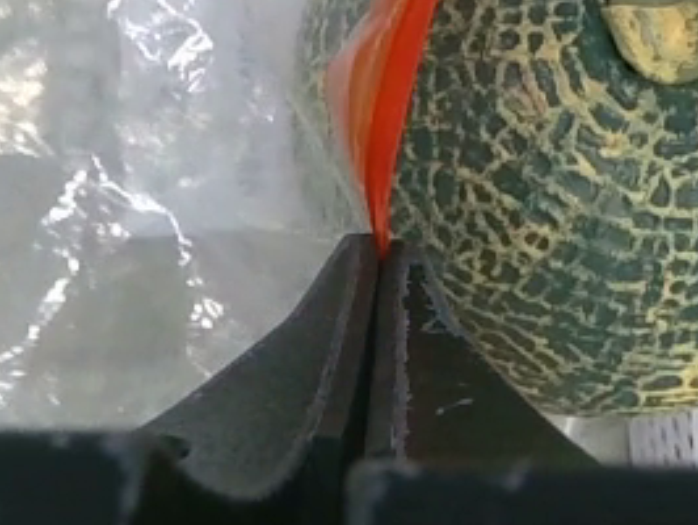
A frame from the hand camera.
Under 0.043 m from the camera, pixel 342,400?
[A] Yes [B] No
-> [B] No
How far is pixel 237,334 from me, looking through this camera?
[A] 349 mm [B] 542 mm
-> [A] 349 mm
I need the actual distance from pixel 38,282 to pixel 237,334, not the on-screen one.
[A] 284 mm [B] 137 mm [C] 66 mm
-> [C] 66 mm
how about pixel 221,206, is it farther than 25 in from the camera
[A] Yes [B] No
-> [B] No
